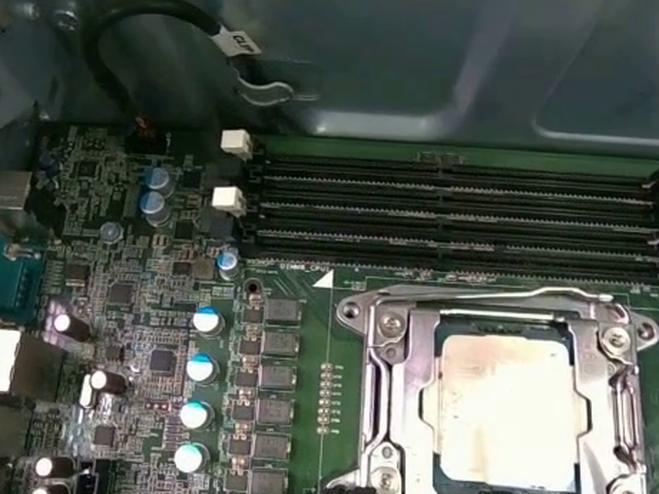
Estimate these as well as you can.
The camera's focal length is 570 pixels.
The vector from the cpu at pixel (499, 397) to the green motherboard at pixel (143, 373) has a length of 0.109 m.
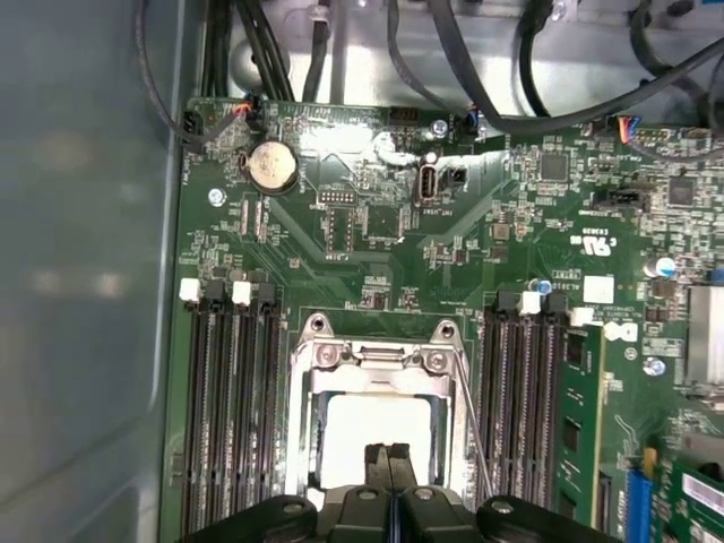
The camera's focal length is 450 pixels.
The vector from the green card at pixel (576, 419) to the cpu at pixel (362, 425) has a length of 0.085 m.
